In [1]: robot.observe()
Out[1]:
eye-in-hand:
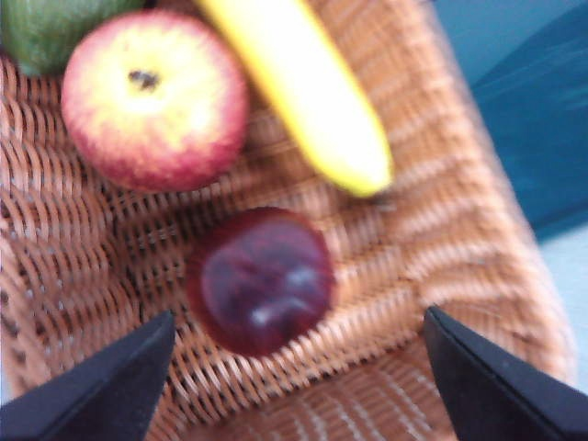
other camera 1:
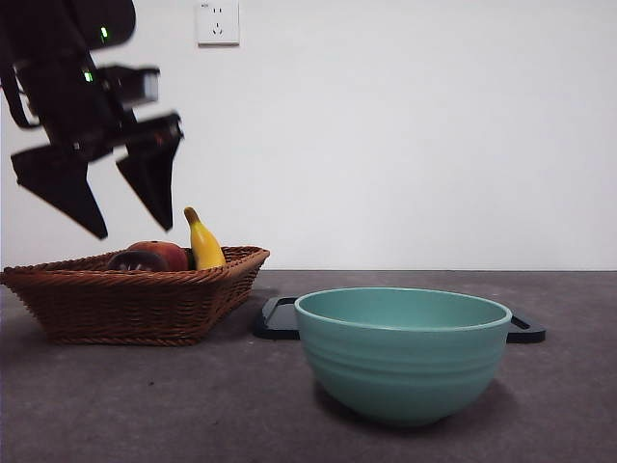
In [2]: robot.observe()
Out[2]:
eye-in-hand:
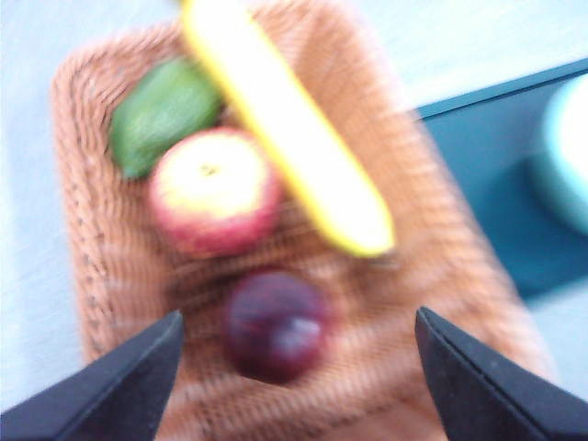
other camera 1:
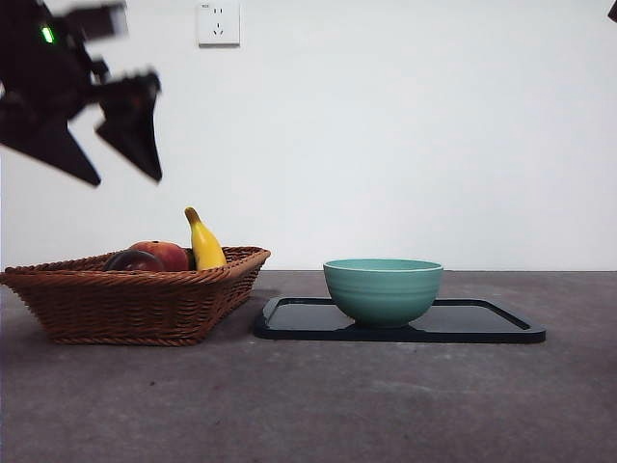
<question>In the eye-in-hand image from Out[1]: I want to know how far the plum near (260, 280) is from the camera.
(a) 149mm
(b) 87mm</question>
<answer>a</answer>
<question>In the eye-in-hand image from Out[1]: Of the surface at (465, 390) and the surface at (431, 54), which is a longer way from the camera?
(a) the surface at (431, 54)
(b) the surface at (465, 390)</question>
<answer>a</answer>
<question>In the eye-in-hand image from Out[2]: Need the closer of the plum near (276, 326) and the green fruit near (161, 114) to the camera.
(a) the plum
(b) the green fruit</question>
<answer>a</answer>
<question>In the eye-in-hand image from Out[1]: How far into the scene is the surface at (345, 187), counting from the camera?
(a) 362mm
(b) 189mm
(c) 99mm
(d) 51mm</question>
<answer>b</answer>
